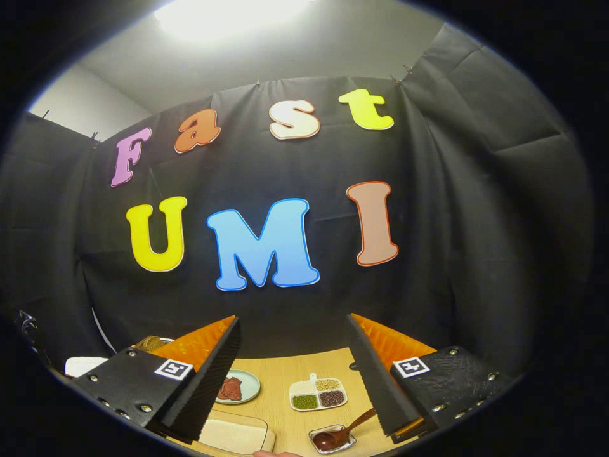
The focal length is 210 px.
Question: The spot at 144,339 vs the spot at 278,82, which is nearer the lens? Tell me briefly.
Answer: The closer one is the spot at 144,339.

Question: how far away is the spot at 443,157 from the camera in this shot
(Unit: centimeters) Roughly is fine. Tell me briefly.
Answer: Approximately 59 cm.

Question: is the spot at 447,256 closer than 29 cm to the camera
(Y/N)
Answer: N

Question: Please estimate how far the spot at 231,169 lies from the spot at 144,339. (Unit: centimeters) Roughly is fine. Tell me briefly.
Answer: Approximately 72 cm.

